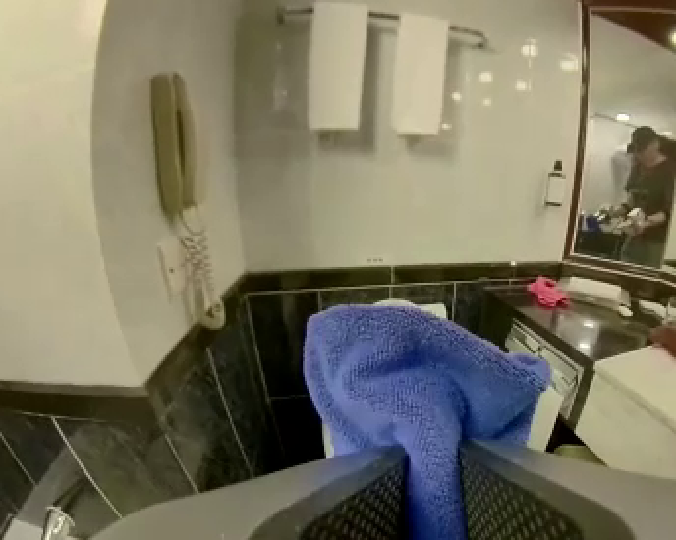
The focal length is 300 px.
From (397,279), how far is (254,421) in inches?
25.00

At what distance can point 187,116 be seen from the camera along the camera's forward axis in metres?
0.454

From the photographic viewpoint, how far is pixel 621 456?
35.9 centimetres

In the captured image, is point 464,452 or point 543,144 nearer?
point 464,452

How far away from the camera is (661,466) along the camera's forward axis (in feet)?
0.848

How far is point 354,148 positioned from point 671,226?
1152mm

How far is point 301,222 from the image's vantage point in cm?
91.3

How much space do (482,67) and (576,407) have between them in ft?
3.442

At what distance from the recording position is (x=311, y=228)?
91.7 cm

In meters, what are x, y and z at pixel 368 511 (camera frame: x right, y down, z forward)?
(0.005, 0.071, 0.072)

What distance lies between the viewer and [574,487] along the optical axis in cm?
4.6

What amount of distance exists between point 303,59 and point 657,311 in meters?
1.393

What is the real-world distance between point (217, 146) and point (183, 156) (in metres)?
0.291

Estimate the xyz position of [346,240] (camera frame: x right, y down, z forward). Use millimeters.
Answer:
(25, -91, 928)

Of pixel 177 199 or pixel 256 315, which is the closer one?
pixel 177 199

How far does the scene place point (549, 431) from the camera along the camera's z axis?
578 millimetres

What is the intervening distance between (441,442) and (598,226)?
122.4 centimetres

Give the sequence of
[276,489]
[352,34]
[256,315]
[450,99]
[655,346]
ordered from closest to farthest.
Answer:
[276,489] → [655,346] → [352,34] → [450,99] → [256,315]

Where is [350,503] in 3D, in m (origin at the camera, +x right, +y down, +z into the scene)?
(0.000, 0.062, 0.067)

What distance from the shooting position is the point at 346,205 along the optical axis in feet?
2.951

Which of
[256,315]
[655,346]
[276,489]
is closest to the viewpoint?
[276,489]

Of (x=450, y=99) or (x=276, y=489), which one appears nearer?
(x=276, y=489)

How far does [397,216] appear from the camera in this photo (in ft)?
2.984
